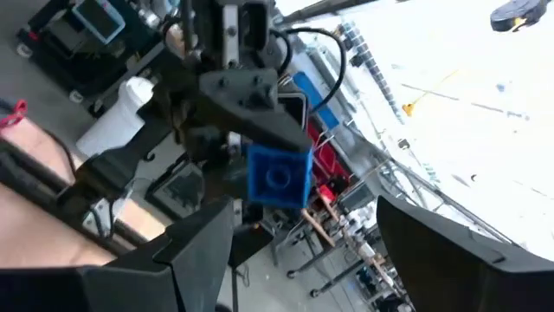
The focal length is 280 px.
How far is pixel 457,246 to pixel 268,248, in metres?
Roughly 3.797 metres.
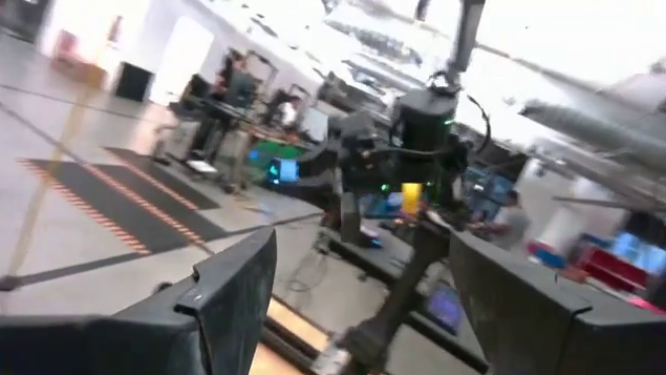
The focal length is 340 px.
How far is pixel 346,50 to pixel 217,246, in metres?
Roughly 3.375 metres.
